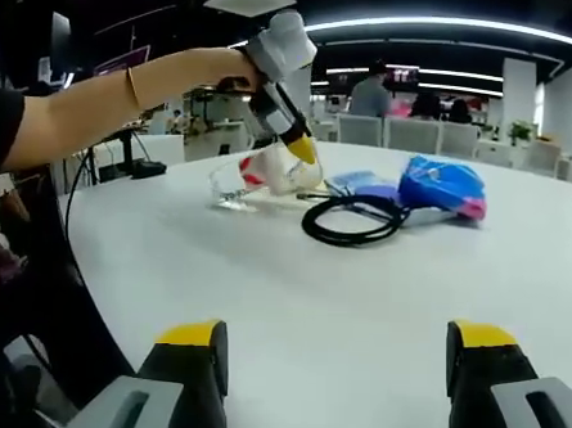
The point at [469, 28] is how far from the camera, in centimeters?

It's 316.8 centimeters away.

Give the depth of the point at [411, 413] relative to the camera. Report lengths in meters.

Roughly 0.105 meters from the viewpoint.

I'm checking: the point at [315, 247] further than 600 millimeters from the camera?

No.

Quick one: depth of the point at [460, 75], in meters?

Close to 4.275 meters.

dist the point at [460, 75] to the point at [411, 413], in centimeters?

Looks like 621.7 centimeters.

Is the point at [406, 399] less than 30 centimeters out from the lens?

Yes.

